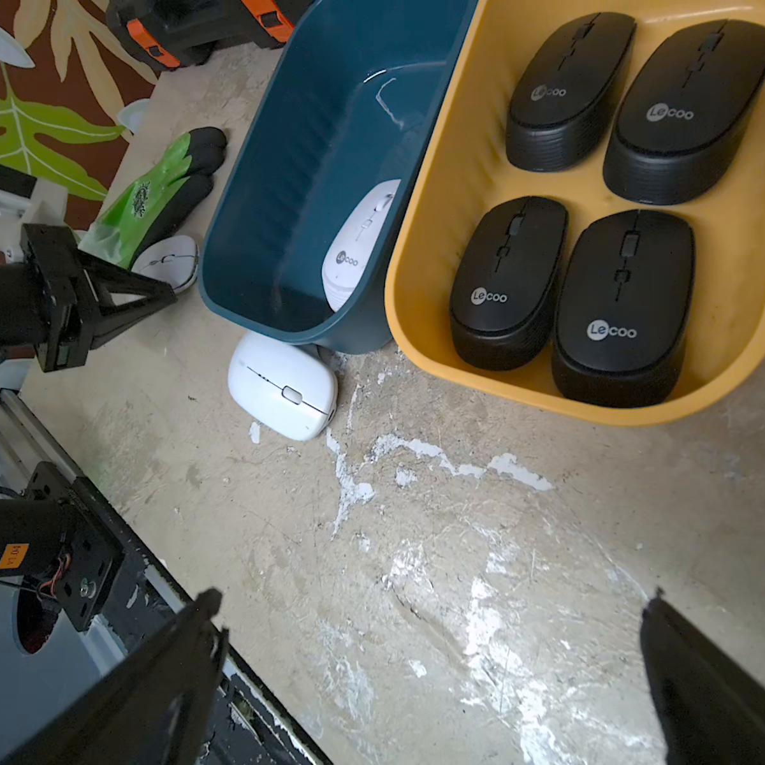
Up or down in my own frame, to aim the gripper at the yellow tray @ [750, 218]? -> up
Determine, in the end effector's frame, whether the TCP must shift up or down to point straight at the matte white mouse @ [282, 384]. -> down
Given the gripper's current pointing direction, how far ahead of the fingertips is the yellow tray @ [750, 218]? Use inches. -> ~6.0 in
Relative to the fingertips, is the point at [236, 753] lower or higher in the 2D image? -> lower
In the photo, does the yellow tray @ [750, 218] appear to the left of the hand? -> nope
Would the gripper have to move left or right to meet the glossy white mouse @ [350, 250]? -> left
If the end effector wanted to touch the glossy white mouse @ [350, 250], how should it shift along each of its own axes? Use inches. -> 1.9 in to the left, 1.3 in up and 9.0 in forward
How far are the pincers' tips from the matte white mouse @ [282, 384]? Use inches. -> ~9.1 in
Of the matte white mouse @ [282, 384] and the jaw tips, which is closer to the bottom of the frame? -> the jaw tips
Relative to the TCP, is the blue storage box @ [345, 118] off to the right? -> nope
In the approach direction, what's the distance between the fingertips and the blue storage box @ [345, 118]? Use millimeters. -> ~355 mm
